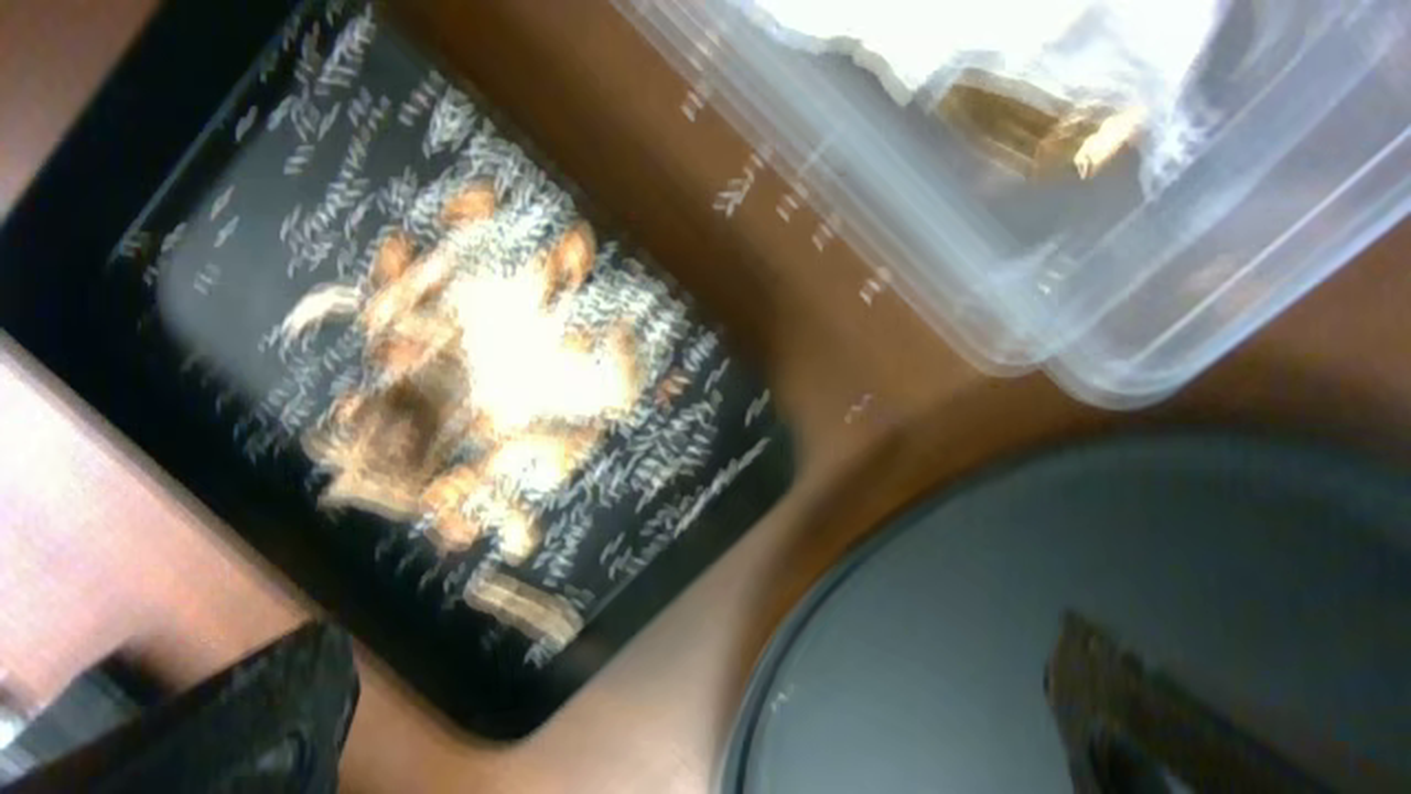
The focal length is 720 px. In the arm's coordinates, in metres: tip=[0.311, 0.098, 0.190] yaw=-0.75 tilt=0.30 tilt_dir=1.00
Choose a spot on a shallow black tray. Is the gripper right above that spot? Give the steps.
Shallow black tray: pixel (179, 91)
Where the gripper would land: (735, 405)
Offset right in the picture ≈ -0.214 m
Offset up in the picture ≈ 0.122 m
Picture right, in the arm's axes = (cos(yaw), sin(yaw)) = (cos(-0.75), sin(-0.75)) = (0.732, -0.682)
Picture up, in the arm's axes = (-sin(yaw), cos(yaw)) = (0.682, 0.732)
Move = offset right × picture right + offset up × picture up = -0.214 × (0.732, -0.682) + 0.122 × (0.682, 0.732) = (-0.073, 0.235) m
New position = tip + move = (0.311, 0.098) + (-0.073, 0.235) = (0.238, 0.333) m
Distance to move = √((-0.073)² + 0.235²) = 0.246 m
Lined up (within 0.02 m)? 0.246 ≥ 0.02, so no
